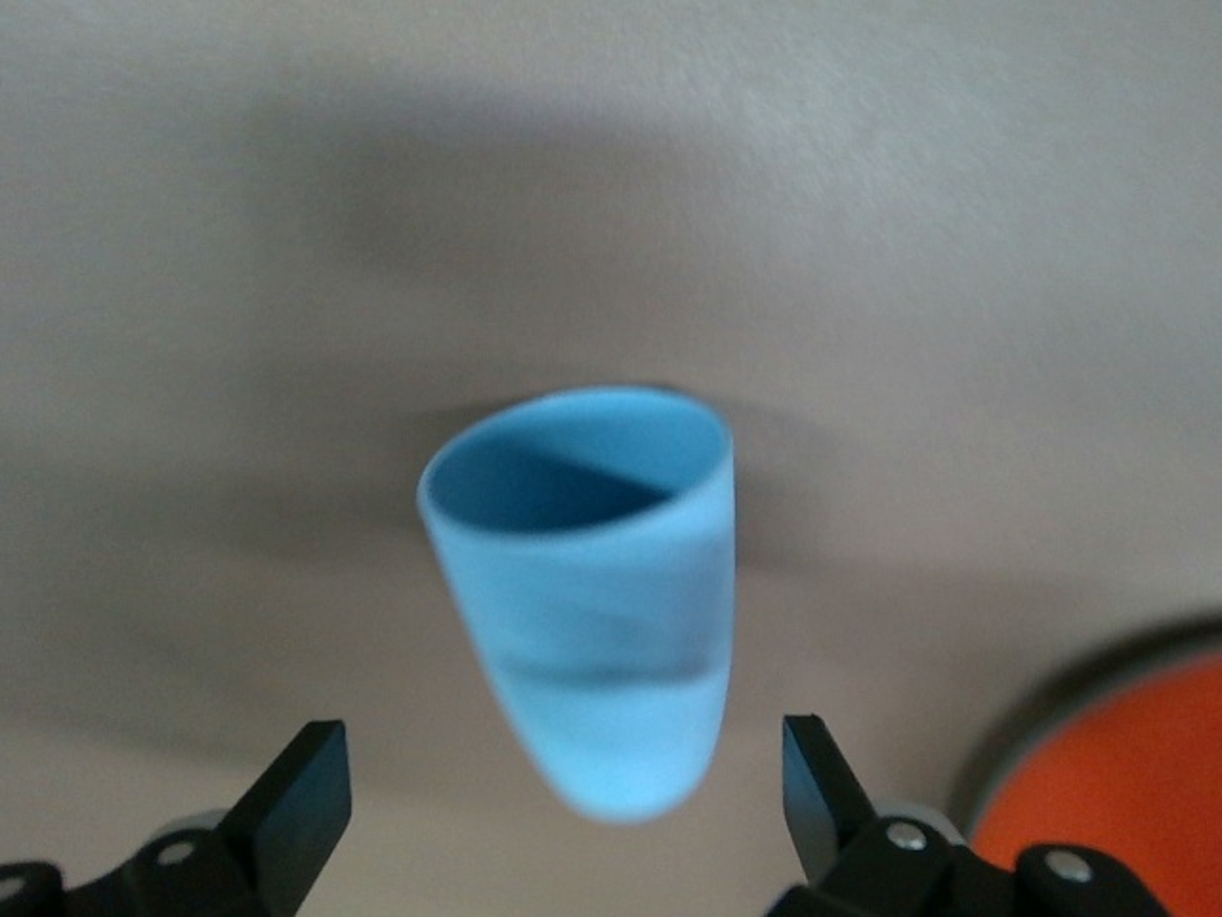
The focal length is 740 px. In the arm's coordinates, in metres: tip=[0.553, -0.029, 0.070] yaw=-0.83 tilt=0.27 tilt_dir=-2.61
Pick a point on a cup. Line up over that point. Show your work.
Cup: at (579, 511)
Where the gripper would land: (576, 671)
Offset right in the picture: about -0.002 m
Offset up in the picture: about 0.024 m
Picture right, in the arm's axes = (cos(yaw), sin(yaw)) = (cos(-0.83), sin(-0.83)) = (0.675, -0.738)
Picture up, in the arm's axes = (-sin(yaw), cos(yaw)) = (0.738, 0.675)
Move = offset right * picture right + offset up * picture up = -0.002 * (0.675, -0.738) + 0.024 * (0.738, 0.675) = (0.016, 0.018) m
New position = tip + move = (0.553, -0.029) + (0.016, 0.018) = (0.569, -0.011) m
Distance to move = sqrt(0.016^2 + 0.018^2) = 0.024 m
Lined up before moving (within 0.02 m)? 0.024 >= 0.02, so no
